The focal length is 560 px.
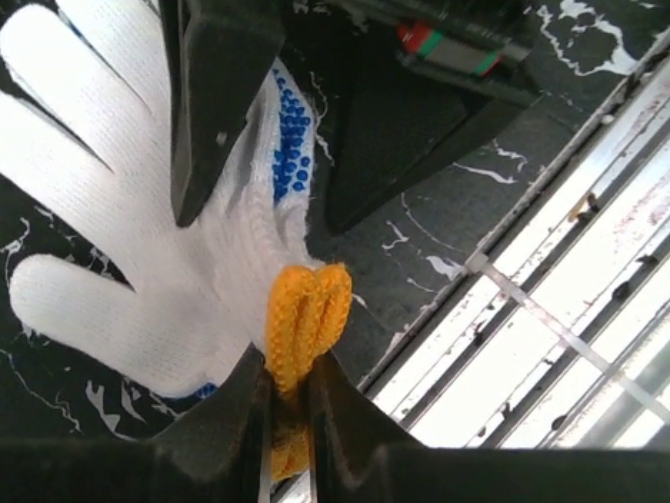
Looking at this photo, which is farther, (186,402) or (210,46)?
(186,402)

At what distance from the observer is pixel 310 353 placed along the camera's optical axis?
12.4 cm

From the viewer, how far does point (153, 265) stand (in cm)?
21.3

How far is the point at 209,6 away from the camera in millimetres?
120

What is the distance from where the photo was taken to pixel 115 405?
0.224 m

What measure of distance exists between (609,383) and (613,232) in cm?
5.9

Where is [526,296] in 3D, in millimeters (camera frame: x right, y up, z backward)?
(75, -18, -224)

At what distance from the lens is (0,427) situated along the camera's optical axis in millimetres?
224

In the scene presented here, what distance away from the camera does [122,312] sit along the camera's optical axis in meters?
0.213

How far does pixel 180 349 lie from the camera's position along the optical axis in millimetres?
211

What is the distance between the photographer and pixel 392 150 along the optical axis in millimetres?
200

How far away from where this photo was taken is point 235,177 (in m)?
0.199

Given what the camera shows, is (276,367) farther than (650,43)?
No

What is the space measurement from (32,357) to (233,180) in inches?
4.68

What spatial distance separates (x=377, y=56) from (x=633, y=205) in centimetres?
11.5

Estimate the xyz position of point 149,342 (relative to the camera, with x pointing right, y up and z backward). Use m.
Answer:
(-0.072, -0.035, -0.212)

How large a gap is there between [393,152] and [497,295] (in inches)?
2.84

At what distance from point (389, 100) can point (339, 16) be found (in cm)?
5.8

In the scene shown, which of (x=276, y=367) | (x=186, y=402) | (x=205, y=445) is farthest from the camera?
(x=186, y=402)

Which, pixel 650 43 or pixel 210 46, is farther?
pixel 650 43

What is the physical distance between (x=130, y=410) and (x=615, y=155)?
220mm

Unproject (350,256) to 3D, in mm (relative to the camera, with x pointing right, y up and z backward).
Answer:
(6, -2, -227)

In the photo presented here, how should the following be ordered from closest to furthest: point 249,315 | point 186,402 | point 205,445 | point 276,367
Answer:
point 205,445 → point 276,367 → point 249,315 → point 186,402
